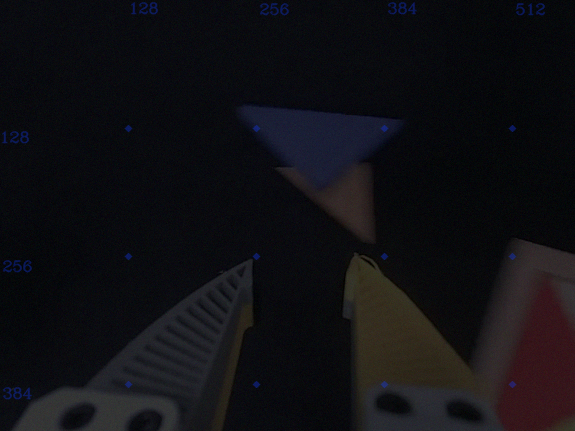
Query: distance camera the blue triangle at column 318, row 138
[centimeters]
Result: 16.6
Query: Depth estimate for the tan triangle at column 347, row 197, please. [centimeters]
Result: 17.0
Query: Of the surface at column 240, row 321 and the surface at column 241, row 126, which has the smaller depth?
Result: surface at column 240, row 321
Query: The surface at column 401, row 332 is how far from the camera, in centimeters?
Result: 9.8
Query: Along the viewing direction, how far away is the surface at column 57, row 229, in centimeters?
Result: 17.1
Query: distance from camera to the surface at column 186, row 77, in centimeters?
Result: 16.3
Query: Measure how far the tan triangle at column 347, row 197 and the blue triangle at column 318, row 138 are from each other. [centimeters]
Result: 2.7
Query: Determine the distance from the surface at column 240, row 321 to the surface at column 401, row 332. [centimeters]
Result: 4.2
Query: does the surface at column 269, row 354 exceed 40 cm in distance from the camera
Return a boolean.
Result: false
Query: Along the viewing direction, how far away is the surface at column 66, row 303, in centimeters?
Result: 17.6
